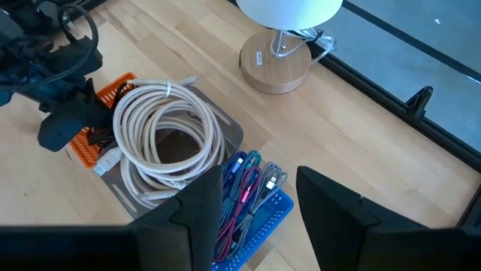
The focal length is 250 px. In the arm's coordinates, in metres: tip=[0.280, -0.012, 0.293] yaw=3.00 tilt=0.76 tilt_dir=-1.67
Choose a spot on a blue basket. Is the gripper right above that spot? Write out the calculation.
Blue basket: at (277, 209)
Spot straight below the gripper: (254, 220)
Offset right in the image ~ 0.036 m
Offset up in the image ~ 0.015 m
Image right, in the arm's axes = (cos(yaw), sin(yaw)) = (cos(3.00), sin(3.00)) = (-0.990, 0.141)
Image up, in the arm's axes = (-sin(yaw), cos(yaw)) = (-0.141, -0.990)
Move = offset right * image right + offset up * image up = 0.036 * (-0.990, 0.141) + 0.015 * (-0.141, -0.990) = (-0.038, -0.010) m
Target = tip + move = (0.280, -0.012) + (-0.038, -0.010) = (0.242, -0.022) m
Length of the move = sqrt((-0.038)**2 + (-0.010)**2) = 0.039 m
Lined up (within 0.02 m)? 0.039 >= 0.02, so no
